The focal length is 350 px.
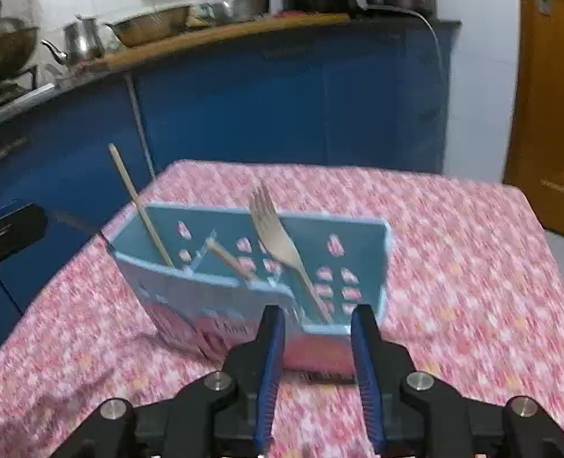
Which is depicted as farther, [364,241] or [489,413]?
[364,241]

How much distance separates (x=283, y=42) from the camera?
2.337 feet

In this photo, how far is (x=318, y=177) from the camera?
494 mm

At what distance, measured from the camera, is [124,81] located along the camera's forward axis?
540 millimetres

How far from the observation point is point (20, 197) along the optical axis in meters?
0.49

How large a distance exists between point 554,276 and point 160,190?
53.6 cm

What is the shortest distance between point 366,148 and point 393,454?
3.524ft

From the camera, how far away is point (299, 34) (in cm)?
72.6

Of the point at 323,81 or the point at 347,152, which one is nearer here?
the point at 323,81

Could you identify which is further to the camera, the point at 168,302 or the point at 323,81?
the point at 323,81

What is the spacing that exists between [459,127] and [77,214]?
1.44 metres

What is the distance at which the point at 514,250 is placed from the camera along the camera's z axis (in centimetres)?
31.8

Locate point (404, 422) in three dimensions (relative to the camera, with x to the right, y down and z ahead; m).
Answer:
(0.026, 0.043, 0.066)

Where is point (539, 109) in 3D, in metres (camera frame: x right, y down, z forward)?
(0.935, -0.447, 0.980)

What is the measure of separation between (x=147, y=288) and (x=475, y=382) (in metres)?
0.25

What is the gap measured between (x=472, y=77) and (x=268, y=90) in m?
0.97

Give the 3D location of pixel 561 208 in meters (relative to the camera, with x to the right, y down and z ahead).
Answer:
(1.098, -0.083, 1.062)

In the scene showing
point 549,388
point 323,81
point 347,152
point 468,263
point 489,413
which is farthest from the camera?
point 347,152

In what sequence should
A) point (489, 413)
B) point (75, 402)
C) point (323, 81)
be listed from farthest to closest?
point (323, 81), point (75, 402), point (489, 413)

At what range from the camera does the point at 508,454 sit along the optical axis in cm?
5.3

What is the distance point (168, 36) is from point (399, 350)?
2.822ft

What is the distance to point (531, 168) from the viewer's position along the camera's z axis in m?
1.11

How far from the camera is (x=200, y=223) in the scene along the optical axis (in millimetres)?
263
